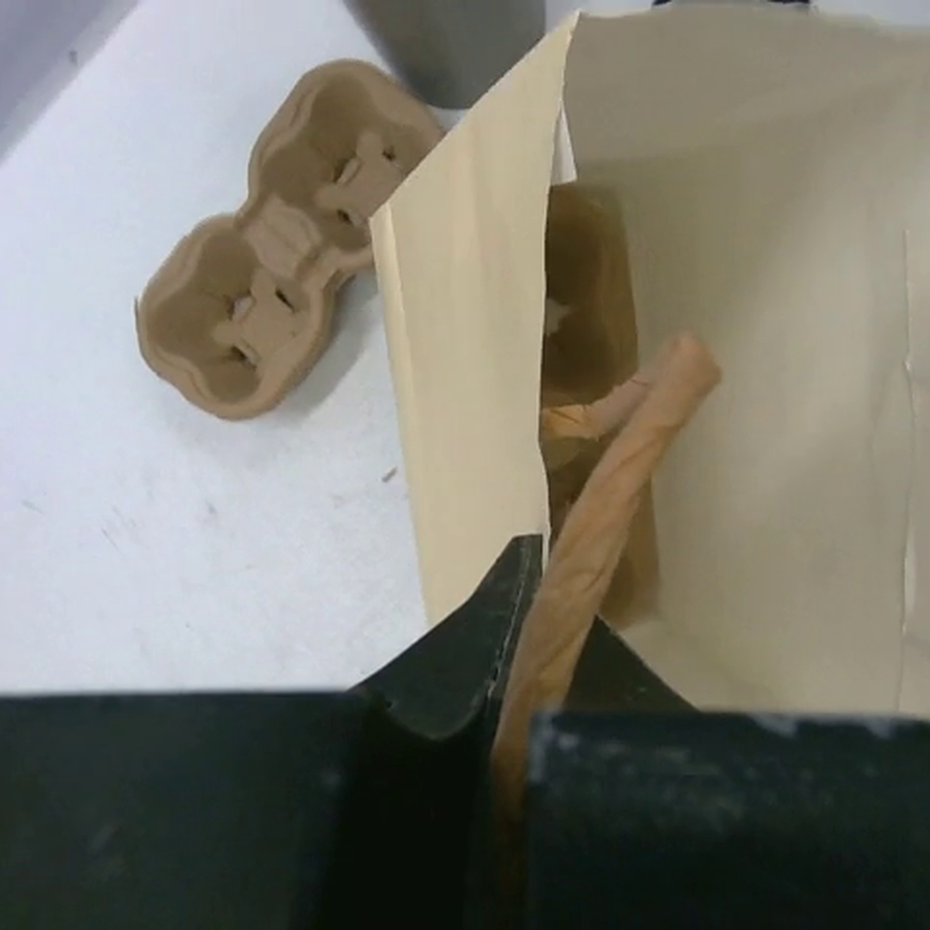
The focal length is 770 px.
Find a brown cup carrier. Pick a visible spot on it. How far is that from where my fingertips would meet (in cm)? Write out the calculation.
Where the fingertips would meet: at (544, 561), depth ~ 14.9 cm
Brown cup carrier: at (235, 310), depth ~ 47.6 cm
Forward = object depth - fingertip depth = 47.6 - 14.9 = 32.7 cm
Right of the fingertips ~ -20.5 cm
Down from the fingertips ~ -11.9 cm
Distance = sqrt(forward**2 + right**2 + down**2) = sqrt(32.7**2 + (-20.5)**2 + (-11.9)**2) = 40.4 cm
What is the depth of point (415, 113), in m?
0.418
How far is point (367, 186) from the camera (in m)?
0.464
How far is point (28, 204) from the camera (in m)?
0.515
